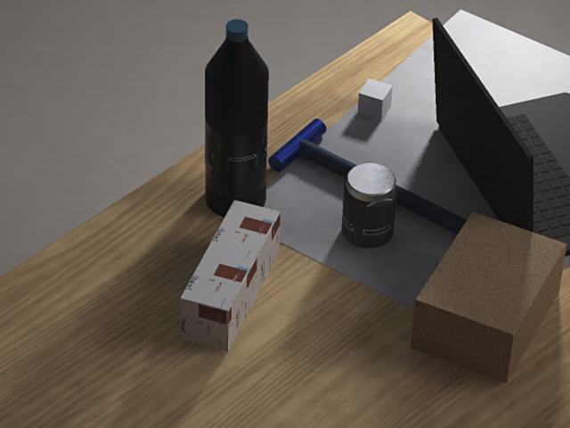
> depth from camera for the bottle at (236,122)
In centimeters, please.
275 cm
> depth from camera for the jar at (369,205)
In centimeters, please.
277 cm
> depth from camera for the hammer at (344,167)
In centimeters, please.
292 cm
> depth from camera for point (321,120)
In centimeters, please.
299 cm
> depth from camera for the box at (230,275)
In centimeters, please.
267 cm
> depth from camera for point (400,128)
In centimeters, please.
302 cm
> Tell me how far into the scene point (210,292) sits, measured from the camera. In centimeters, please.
265 cm
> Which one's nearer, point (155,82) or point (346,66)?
Point (346,66)
